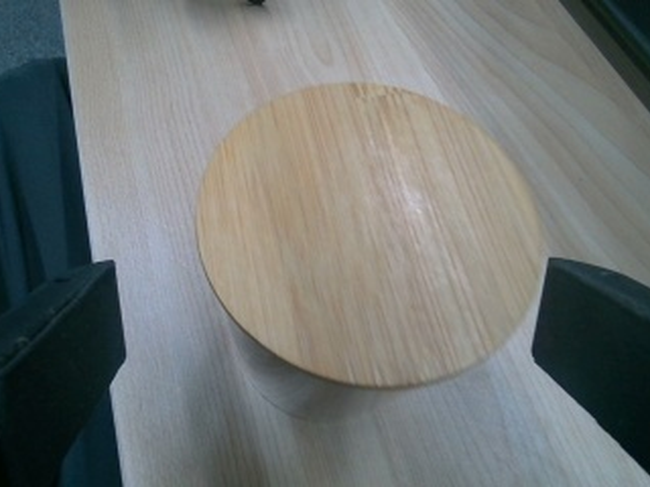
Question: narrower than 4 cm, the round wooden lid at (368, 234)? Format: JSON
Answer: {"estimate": false}

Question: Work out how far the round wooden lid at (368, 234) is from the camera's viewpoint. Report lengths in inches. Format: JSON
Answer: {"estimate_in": 3.3}

